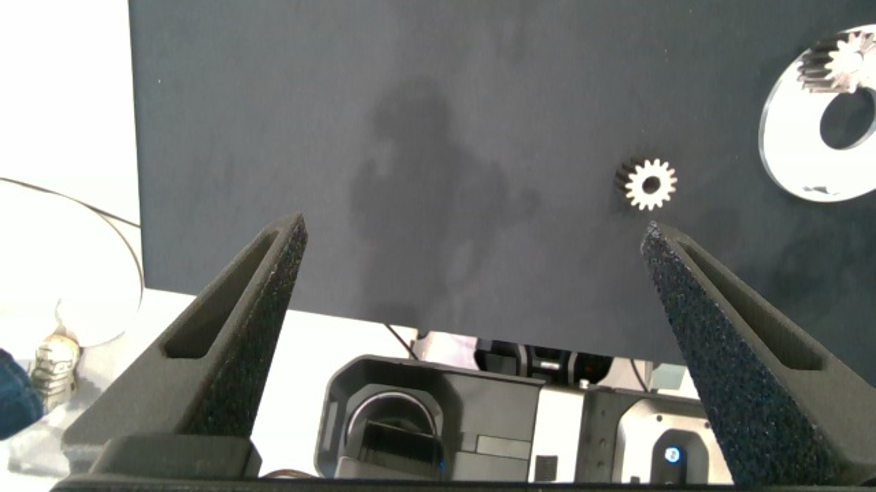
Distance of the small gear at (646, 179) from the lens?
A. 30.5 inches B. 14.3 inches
B
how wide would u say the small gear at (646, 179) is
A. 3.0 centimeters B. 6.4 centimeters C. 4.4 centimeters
C
